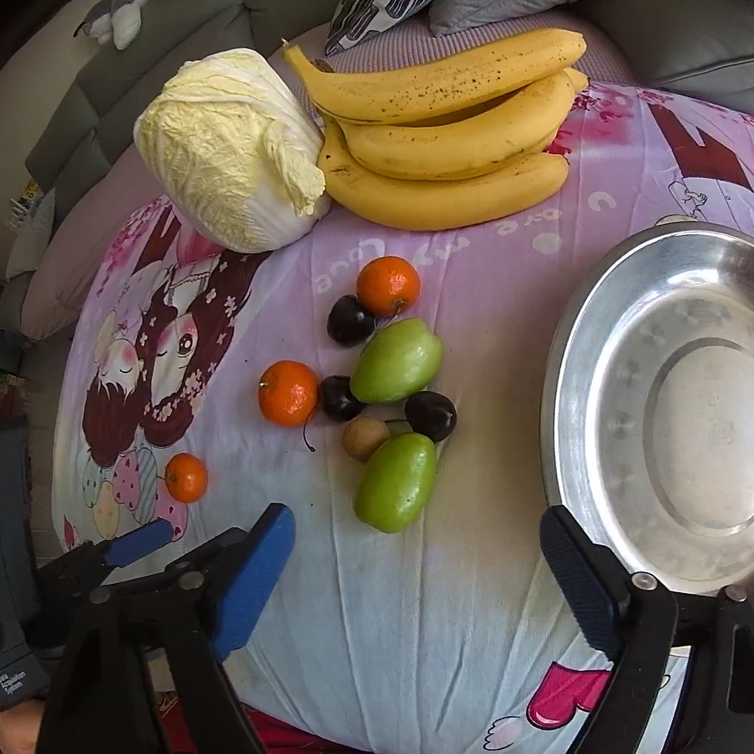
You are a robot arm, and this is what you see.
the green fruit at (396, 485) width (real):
1.4 inches
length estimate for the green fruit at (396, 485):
2.1 inches
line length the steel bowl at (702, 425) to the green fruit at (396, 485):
6.8 inches
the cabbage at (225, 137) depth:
5.0 inches
